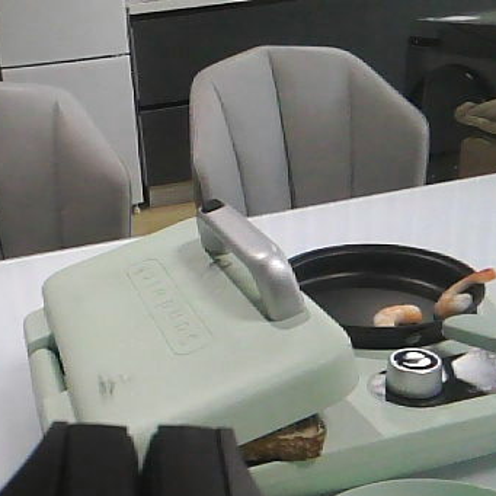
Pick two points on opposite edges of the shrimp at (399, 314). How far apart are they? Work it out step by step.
Actual size ≈ 3.6 cm
Edges: (372, 318), (421, 312)
Size in pixels = √((421 − 372)² + (318 − 312)²) = 49 px
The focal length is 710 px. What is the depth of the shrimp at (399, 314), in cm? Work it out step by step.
Depth = focal length × actual size / size in pixels = 710 × 3.6 / 49 = 52.2 cm
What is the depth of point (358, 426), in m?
0.44
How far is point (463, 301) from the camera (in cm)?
53.2
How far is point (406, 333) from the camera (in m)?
0.51
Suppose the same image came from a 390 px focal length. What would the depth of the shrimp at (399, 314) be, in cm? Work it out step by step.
Depth = focal length × actual size / size in pixels = 390 × 3.6 / 49 = 28.7 cm
